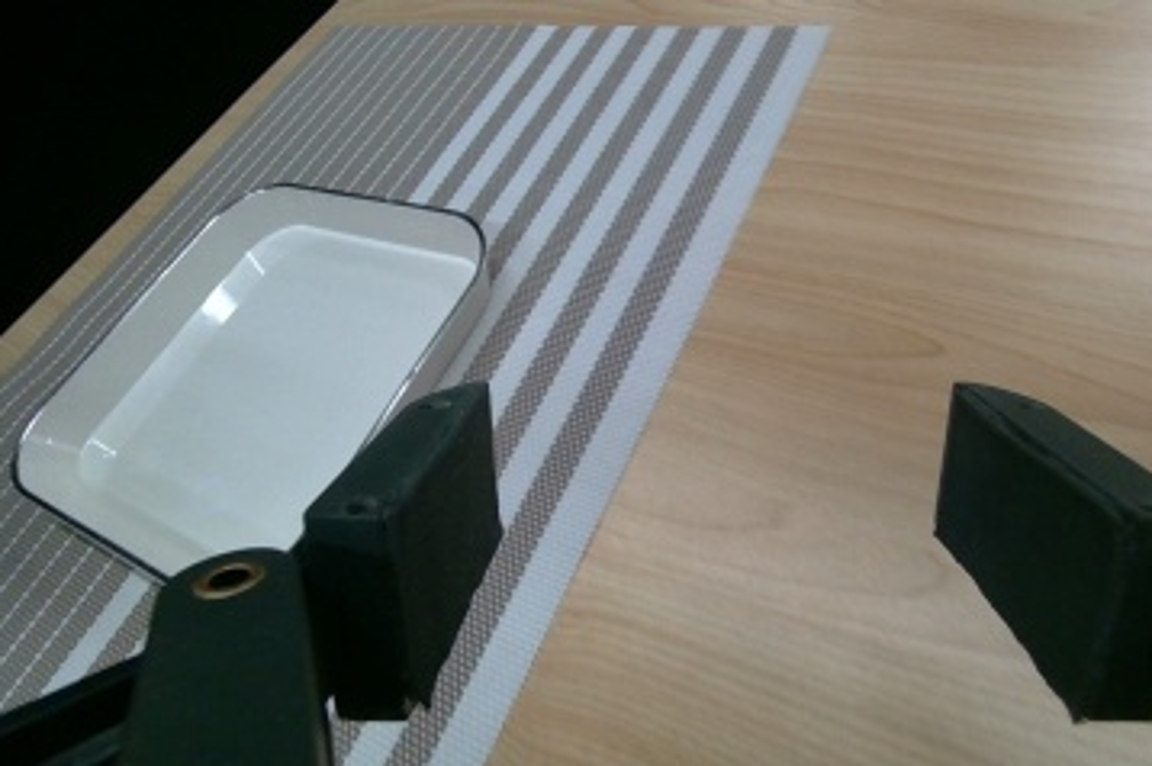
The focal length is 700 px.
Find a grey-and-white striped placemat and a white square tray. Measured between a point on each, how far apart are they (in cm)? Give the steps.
Grey-and-white striped placemat: pixel (584, 133), depth ≈ 29.4 cm
White square tray: pixel (300, 326), depth ≈ 27.4 cm
Gap in the image plane ≈ 13.7 cm
Depth gap = 29.4 − 27.4 = 2.0 cm
Straight-line distance = √(gap in the image plane² + depth gap²) = √(13.7² + 2.0²) = 13.8 cm
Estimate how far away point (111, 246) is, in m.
0.345
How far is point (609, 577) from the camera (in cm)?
18.9
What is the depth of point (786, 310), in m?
0.220
